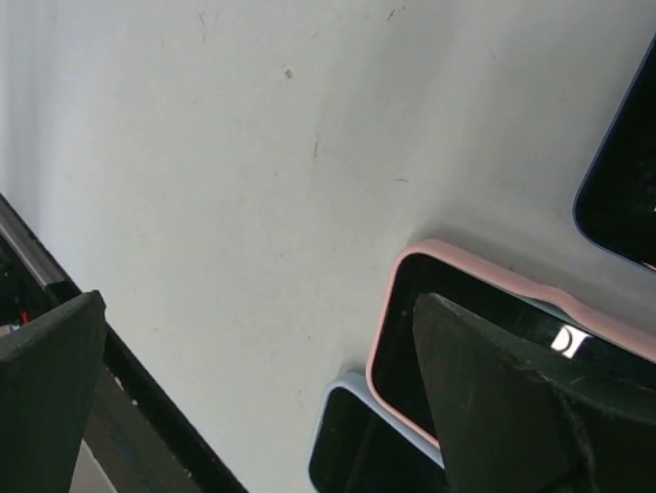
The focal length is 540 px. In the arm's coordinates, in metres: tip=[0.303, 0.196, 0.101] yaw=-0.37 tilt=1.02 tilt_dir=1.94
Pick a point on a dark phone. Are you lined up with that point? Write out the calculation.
Dark phone: pixel (421, 274)
Spot straight below the gripper: (410, 257)
Offset right in the image ≈ 0.004 m
Offset up in the image ≈ -0.006 m
Image right, in the arm's axes = (cos(yaw), sin(yaw)) = (cos(-0.37), sin(-0.37)) = (0.932, -0.362)
Image up, in the arm's axes = (-sin(yaw), cos(yaw)) = (0.362, 0.932)
Move = offset right × image right + offset up × image up = 0.004 × (0.932, -0.362) + (-0.006) × (0.362, 0.932) = (0.002, -0.007) m
Goal = tip + move = (0.303, 0.196) + (0.002, -0.007) = (0.305, 0.189) m
Distance to move = √(0.002² + (-0.007)²) = 0.007 m
Lined up (within 0.02 m)? 0.007 < 0.02, so yes
